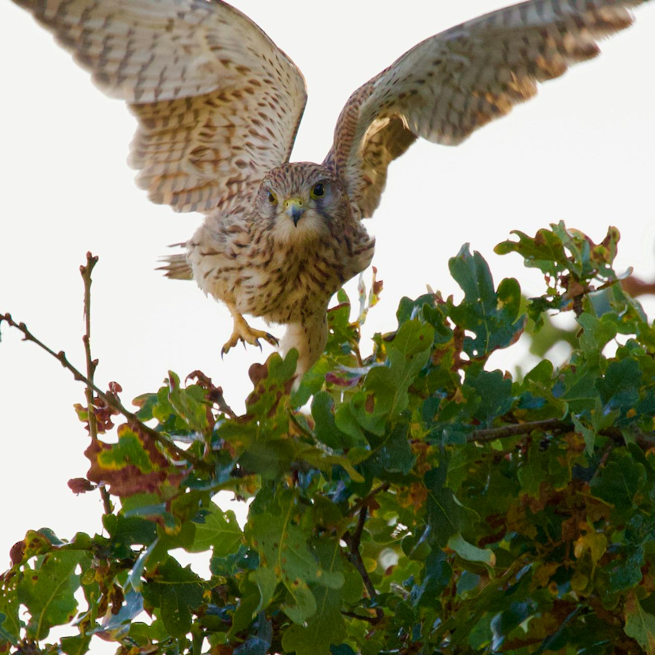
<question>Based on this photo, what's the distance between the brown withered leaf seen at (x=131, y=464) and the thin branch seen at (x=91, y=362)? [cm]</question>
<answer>4.8</answer>
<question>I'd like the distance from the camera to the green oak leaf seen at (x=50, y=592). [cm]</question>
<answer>63.7</answer>
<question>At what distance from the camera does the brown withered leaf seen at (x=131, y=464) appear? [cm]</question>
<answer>57.2</answer>
